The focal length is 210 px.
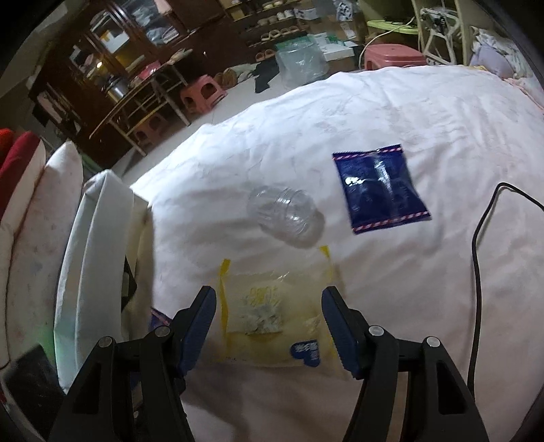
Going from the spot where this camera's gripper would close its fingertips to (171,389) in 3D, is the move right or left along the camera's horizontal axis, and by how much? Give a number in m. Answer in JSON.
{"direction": "left", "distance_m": 0.031}

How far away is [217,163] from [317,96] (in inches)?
8.01

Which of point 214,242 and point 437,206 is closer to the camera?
point 437,206

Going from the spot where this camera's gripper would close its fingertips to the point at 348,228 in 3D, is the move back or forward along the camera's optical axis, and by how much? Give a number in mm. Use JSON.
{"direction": "forward", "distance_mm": 44}

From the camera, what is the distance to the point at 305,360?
0.130m

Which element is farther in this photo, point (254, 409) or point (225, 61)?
point (225, 61)

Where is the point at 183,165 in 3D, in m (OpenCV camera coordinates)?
(-0.149, -0.128, 0.332)

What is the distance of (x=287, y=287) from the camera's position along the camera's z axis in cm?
16.3

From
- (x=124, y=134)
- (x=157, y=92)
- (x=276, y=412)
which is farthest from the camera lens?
(x=124, y=134)

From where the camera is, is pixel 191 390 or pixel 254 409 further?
pixel 191 390

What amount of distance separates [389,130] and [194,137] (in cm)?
36.3

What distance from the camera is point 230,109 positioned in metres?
1.165

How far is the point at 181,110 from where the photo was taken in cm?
131.5

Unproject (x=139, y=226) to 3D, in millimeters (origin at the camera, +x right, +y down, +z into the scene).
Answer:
(-203, -18, 286)

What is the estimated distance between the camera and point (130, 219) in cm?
24.5

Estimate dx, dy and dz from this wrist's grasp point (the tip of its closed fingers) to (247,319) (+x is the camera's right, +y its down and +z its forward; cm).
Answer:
(-1.7, 2.5, 2.3)

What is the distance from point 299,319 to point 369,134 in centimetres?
21.1

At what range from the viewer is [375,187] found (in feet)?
0.550

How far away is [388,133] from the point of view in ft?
0.636

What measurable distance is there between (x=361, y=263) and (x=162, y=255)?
0.235 meters

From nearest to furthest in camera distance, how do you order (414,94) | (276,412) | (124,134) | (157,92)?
(276,412) → (414,94) → (157,92) → (124,134)

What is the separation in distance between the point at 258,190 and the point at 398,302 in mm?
154

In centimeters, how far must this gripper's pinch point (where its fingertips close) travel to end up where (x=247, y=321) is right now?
3.8

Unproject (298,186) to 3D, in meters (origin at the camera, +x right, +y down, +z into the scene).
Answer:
(0.030, -0.053, 0.211)

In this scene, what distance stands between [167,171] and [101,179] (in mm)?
141

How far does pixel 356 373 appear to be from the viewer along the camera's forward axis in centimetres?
6.1

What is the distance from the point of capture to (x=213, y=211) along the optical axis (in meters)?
0.244
